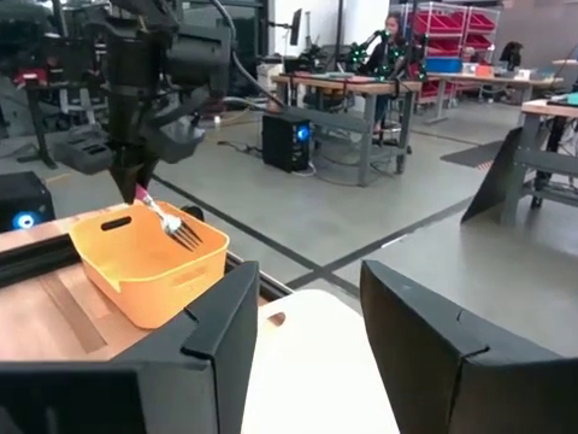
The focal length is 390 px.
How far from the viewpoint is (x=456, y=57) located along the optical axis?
527.2 centimetres

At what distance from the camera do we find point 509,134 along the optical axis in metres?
2.40

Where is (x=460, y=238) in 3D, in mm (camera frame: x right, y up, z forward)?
(1096, -134, 2511)

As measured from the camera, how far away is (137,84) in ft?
1.33

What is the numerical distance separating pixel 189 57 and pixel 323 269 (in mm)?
1835

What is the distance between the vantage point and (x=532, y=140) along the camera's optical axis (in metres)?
2.40

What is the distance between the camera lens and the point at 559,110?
2175mm

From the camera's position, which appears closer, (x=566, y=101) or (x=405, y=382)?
(x=405, y=382)

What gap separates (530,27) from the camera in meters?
5.03

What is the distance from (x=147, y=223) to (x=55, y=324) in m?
0.20

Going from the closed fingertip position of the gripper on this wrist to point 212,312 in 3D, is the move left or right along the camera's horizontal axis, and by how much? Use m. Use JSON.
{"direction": "left", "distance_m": 0.023}

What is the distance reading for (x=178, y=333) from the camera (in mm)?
65

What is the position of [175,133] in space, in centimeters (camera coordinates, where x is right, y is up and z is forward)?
(-12.6, 9.3, 42.9)

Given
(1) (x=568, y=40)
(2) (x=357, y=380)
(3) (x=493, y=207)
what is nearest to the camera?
(2) (x=357, y=380)

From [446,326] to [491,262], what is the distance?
8.115 feet

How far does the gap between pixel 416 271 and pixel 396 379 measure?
86.30 inches

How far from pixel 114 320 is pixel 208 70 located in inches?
12.27

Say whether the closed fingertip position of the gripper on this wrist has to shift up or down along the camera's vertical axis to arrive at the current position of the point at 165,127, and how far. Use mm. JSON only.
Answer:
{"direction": "up", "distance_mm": 117}

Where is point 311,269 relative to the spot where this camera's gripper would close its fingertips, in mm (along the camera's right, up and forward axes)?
(113, -270, 2046)

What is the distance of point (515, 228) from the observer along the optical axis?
263.5 cm

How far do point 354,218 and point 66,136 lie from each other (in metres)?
2.45

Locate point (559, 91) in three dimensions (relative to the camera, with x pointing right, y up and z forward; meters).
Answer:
(3.310, 1.539, 4.781)

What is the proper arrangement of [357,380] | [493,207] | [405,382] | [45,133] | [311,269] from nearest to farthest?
[405,382] < [357,380] < [311,269] < [493,207] < [45,133]

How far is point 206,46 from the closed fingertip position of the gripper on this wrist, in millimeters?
370

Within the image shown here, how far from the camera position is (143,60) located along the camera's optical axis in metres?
0.40

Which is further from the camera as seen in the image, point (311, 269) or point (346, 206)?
point (346, 206)

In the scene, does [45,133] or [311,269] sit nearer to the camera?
[311,269]
